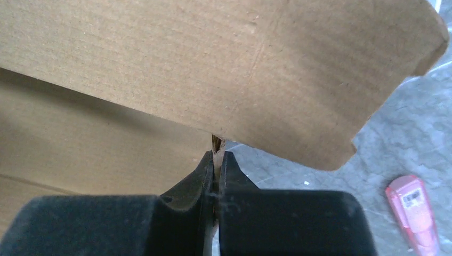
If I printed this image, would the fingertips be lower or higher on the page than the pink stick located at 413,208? Higher
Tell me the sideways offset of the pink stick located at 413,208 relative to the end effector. 15 cm to the right
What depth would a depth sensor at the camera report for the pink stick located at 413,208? Roughly 18 cm
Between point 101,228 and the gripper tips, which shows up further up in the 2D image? The gripper tips
